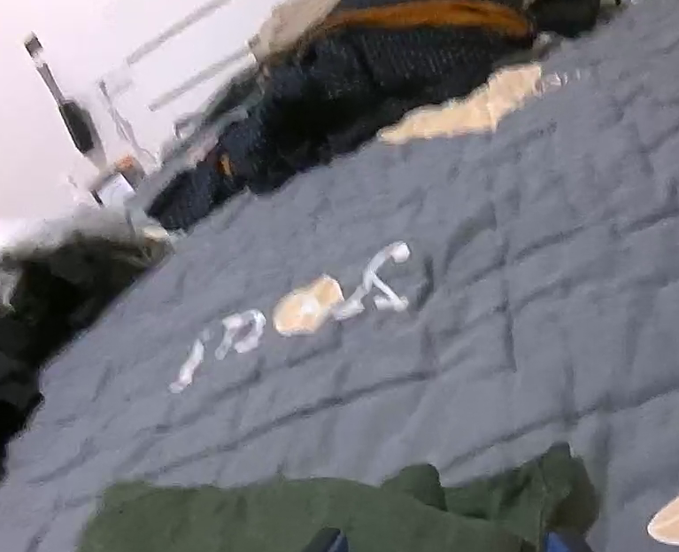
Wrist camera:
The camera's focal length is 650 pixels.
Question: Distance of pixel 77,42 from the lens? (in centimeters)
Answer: 185.9 centimeters

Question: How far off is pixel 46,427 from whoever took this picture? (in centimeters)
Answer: 57.9 centimeters

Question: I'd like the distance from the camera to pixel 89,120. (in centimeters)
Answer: 200.2 centimeters

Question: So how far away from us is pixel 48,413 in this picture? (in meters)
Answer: 0.607 meters

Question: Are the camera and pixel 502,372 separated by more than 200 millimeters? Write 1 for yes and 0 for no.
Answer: 1

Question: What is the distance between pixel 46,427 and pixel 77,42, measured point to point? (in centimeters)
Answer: 164.3 centimeters

